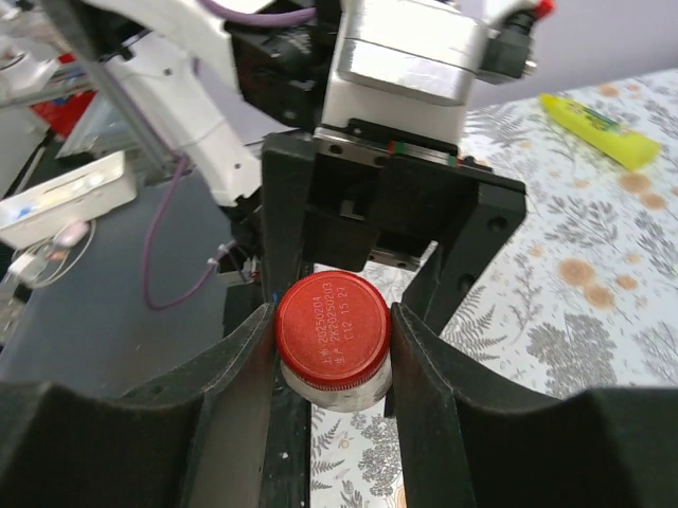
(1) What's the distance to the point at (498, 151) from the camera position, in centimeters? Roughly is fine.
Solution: 67
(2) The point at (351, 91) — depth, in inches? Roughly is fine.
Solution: 6
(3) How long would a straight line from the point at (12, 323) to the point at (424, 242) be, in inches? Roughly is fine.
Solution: 29
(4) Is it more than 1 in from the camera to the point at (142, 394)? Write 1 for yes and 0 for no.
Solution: 1
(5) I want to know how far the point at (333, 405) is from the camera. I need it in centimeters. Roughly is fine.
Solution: 14
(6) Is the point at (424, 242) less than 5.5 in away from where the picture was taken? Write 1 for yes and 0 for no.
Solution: 0
